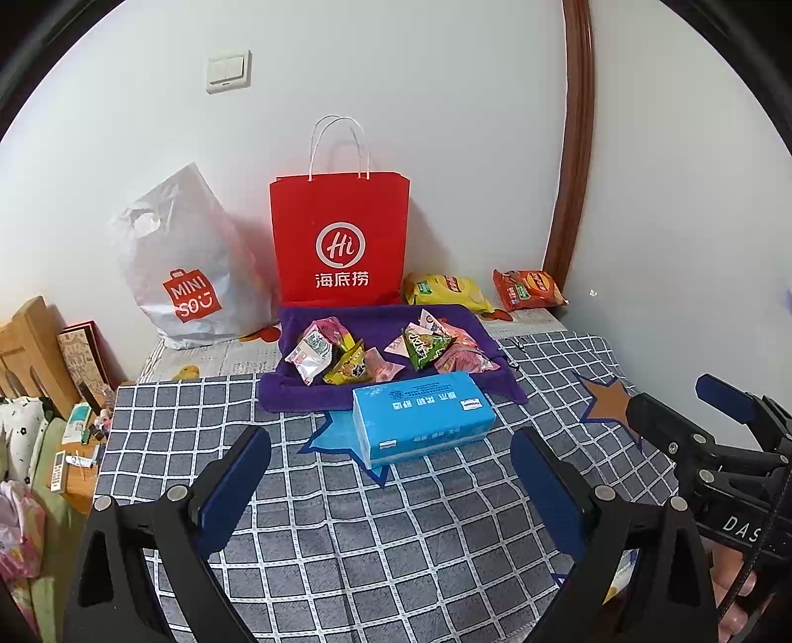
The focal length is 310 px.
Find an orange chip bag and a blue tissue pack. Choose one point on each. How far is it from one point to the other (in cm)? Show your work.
Orange chip bag: pixel (520, 289), depth ≈ 67.3 cm
Blue tissue pack: pixel (411, 418), depth ≈ 32.9 cm
Gap in the image plane ≈ 35.9 cm
Depth gap = 67.3 - 32.9 = 34.4 cm
Total distance = √(gap in the image plane² + depth gap²) = √(35.9² + 34.4²) = 49.7 cm
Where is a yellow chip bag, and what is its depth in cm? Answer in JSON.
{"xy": [421, 289], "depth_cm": 61.1}
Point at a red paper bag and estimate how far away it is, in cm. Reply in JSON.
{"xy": [339, 228], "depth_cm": 47.7}
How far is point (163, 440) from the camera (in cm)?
31.9
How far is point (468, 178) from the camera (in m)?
0.589
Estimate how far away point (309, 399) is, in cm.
38.3
